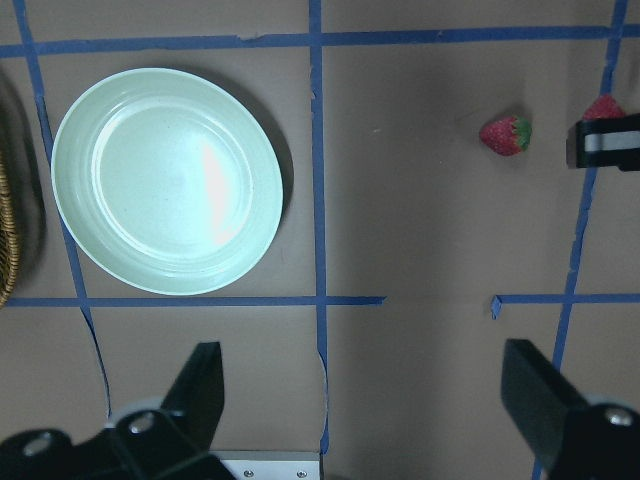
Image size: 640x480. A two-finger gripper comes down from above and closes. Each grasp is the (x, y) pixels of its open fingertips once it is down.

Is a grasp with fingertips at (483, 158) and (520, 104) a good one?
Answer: Yes

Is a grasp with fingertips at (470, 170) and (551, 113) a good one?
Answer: Yes

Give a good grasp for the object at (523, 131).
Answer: [[487, 163], [521, 103]]

